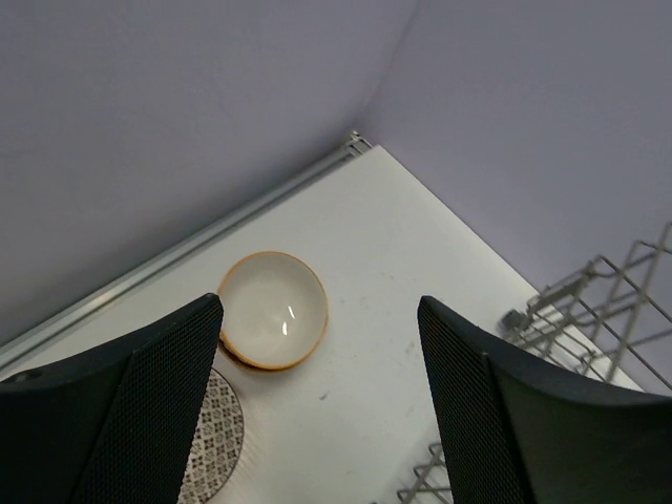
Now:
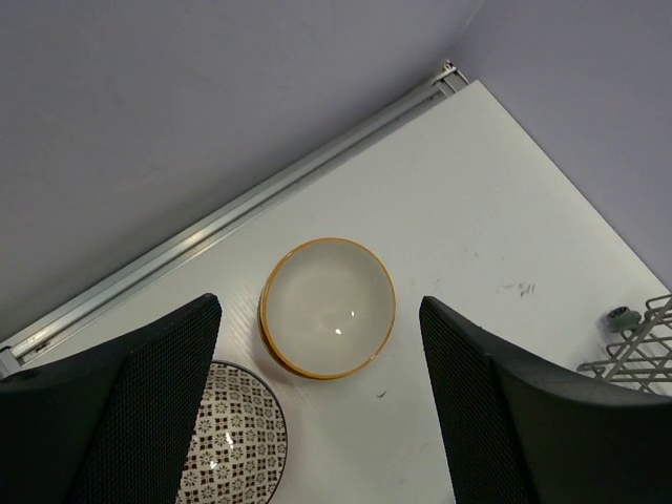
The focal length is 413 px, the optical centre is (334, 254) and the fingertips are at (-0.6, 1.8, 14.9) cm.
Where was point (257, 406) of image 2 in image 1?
[214, 398]
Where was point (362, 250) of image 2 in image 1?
[296, 260]
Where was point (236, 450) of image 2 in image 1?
[195, 446]
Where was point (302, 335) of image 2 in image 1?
[251, 338]
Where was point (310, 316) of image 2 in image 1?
[257, 320]
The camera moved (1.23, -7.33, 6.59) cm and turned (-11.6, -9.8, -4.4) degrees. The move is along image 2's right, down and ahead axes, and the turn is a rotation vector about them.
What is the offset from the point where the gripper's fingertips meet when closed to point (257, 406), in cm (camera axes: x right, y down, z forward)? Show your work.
Match in image 1: (214, 398)
Lens distortion: small
Without the rotation = (214, 398) rotated by (11.6, 9.8, 4.4) degrees = (285, 300)
Disparity in y = 300 - 406 = -106 px
Pixels from centre = 300 - 254 = 46 px
Depth = (focal length * move down - pixels from centre * move ahead) / disparity = (413 * (-7.33) - 46 * 6.59) / (-106) = (-3027.29 - 303.14) / (-106) = -3330.43 / (-106) = 31.4 cm
Right of the camera ≈ -5.9 cm
Down from the camera ≈ 11.7 cm
Offset = (right, down, depth) - fingertips = (-5.9, 11.7, 31.4) - (-0.6, 1.8, 14.9) = (-5.3, 9.9, 16.5) cm
Would the fingertips close on that exact spot? no
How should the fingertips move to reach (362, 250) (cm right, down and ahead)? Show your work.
Match in image 1: (296, 260)
Lens distortion: small
Without the rotation = (296, 260) rotated by (11.6, 9.8, 4.4) degrees = (370, 175)
Disparity in y = 175 - 250 = -75 px
Pixels from centre = 175 - 254 = -79 px
Depth = (focal length * move down - pixels from centre * move ahead) / disparity = (413 * (-7.33) - (-79) * 6.59) / (-75) = (-3027.29 - (-520.61)) / (-75) = -2506.68 / (-75) = 33.4 cm
Right of the camera = (x - centre x) * depth / focal length = (362 - 334) * 33.4 / 413 = 2.3 cm
Down from the camera = (y - centre y) * depth / focal length = (250 - 254) * 33.4 / 413 = -0.3 cm
Offset = (right, down, depth) - fingertips = (2.3, -0.3, 33.4) - (-0.6, 1.8, 14.9) = (2.9, -2.1, 18.5) cm
Would the fingertips close on that exact spot? no
